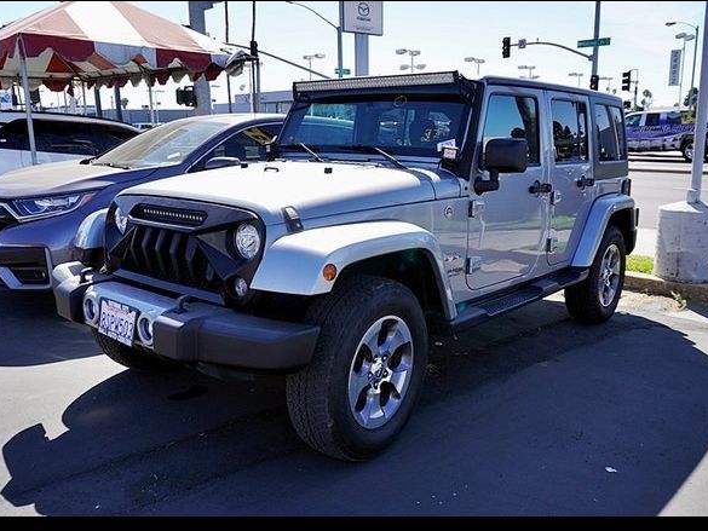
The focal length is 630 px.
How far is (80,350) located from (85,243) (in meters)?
1.30

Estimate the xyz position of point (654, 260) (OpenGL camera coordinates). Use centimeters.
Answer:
(336, 5, -695)

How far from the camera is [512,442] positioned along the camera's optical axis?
3402 millimetres

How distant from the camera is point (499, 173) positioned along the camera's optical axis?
3.94 m

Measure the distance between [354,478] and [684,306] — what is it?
449cm

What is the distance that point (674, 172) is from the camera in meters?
20.7

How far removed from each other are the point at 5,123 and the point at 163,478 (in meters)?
7.34

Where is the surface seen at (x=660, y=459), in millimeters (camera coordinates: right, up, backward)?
(1591, -1006, -3242)

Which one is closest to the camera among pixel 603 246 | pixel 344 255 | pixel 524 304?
pixel 344 255

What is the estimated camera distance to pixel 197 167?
579 centimetres

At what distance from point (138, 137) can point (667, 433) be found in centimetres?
568

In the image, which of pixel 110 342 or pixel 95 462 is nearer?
pixel 95 462

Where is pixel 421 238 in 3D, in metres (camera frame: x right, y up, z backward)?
(0.35, 0.14, -3.26)

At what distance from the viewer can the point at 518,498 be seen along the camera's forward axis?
2.87 m

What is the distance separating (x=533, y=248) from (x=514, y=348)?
0.83 meters

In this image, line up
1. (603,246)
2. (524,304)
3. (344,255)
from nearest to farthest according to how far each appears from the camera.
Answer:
(344,255), (524,304), (603,246)

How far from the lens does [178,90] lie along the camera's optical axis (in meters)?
13.9

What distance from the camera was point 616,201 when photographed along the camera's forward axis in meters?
5.43

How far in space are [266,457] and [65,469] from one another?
3.19ft

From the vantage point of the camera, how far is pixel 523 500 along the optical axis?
286cm

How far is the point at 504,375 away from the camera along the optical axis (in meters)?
4.34

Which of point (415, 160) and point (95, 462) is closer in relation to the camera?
point (95, 462)

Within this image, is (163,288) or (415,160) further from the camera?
(415,160)
